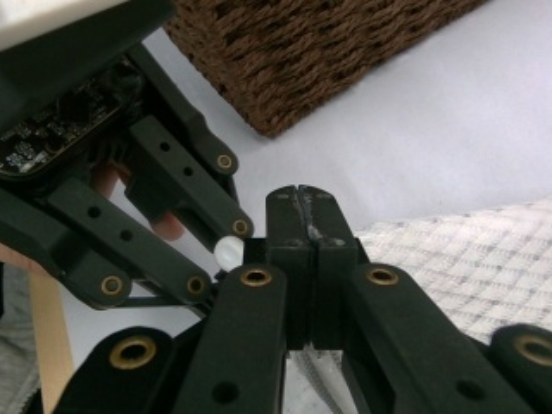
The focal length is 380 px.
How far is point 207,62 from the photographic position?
0.753 feet

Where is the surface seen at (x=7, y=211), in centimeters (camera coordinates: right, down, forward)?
(-6.9, 0.1, 9.6)

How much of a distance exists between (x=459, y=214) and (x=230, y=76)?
0.13 meters

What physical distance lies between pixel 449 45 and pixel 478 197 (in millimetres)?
105

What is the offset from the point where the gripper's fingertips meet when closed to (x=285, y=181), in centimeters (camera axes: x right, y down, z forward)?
(-0.3, -2.1, 10.5)

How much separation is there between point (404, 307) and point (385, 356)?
1.0 centimetres

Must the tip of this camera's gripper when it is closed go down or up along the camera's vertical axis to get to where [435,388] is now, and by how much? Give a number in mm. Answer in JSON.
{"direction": "down", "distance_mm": 17}

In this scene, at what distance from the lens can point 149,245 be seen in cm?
11.7

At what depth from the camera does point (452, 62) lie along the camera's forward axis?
8.71 inches

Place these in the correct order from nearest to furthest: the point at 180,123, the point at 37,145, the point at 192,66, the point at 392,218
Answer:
the point at 37,145, the point at 180,123, the point at 392,218, the point at 192,66

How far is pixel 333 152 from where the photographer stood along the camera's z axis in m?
0.22

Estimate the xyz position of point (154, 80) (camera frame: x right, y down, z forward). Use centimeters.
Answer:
(-4.3, -4.5, 13.3)

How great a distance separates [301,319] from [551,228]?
0.14m

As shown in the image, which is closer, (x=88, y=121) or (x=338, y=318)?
(x=338, y=318)

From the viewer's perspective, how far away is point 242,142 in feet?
0.79

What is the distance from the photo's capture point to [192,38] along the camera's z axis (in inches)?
8.67

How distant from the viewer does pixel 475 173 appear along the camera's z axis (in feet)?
0.62

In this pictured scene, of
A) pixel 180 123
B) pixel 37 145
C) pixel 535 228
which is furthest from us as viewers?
pixel 535 228

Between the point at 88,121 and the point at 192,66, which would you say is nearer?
the point at 88,121

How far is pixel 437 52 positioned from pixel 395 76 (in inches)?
1.15

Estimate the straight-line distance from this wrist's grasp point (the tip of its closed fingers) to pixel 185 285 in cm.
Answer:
4.2

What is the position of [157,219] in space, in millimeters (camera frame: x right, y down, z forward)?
(-51, 6, 162)

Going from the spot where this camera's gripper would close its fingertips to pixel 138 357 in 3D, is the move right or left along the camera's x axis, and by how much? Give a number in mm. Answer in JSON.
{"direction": "left", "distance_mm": 30}

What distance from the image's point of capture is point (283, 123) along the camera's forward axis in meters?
0.22

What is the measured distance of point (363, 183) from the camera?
0.667 ft

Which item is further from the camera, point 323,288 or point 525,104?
point 525,104

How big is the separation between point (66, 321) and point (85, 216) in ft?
0.48
